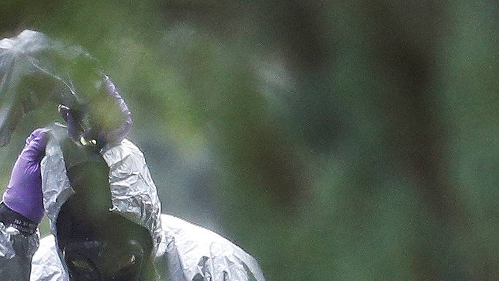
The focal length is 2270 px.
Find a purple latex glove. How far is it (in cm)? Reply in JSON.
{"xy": [28, 179], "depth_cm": 428.1}
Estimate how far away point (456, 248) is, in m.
2.296
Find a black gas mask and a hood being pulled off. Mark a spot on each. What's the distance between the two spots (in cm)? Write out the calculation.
Black gas mask: at (109, 254), depth ~ 422.1 cm
Hood being pulled off: at (118, 177), depth ~ 415.5 cm
Difference in the image plane ~ 13.9 cm
Depth difference = 422.1 - 415.5 = 6.6 cm
Total distance = sqrt(difference in the image plane**2 + depth difference**2) = sqrt(13.9**2 + 6.6**2) = 15.4 cm
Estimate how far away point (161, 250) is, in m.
4.308
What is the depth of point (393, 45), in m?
2.331
